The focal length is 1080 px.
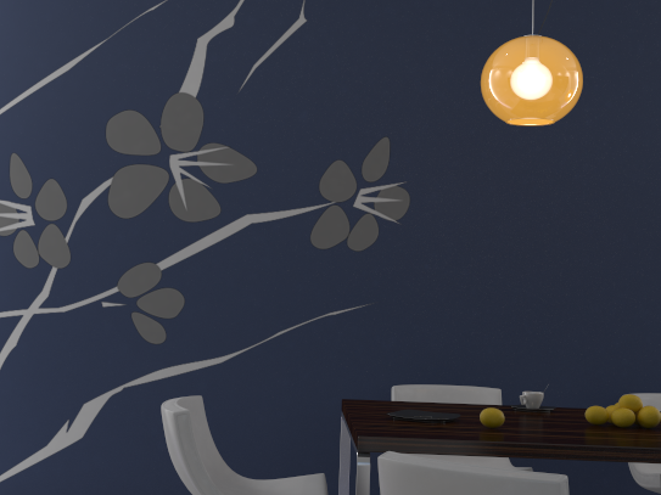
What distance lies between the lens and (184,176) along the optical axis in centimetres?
540

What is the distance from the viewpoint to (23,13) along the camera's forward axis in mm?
5409

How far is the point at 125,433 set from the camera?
5.34 meters

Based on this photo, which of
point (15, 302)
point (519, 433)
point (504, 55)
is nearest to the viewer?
point (519, 433)

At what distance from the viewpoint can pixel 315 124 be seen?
5.44 m

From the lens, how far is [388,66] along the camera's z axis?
546 cm

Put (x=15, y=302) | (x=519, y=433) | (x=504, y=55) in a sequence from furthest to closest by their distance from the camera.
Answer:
(x=15, y=302) > (x=504, y=55) > (x=519, y=433)

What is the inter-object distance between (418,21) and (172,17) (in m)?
1.24

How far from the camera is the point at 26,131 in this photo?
5.39 m

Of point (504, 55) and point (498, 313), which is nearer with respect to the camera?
point (504, 55)

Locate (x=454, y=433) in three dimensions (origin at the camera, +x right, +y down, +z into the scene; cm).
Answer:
(39, 59, 347)

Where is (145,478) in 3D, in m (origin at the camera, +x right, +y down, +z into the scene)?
(-0.92, 1.15, 5.34)

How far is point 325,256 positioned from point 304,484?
159 centimetres

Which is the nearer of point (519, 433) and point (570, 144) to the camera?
point (519, 433)

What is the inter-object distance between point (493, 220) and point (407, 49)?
97cm

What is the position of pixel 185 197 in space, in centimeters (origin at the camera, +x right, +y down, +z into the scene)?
(-73, -25, 540)

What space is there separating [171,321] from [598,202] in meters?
2.22

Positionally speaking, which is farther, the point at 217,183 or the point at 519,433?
the point at 217,183

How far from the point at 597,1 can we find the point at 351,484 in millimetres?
2715

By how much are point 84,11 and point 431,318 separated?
2.34m

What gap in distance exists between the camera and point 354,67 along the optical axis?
545 centimetres

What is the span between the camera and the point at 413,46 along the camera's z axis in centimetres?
547

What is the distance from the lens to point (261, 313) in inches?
212
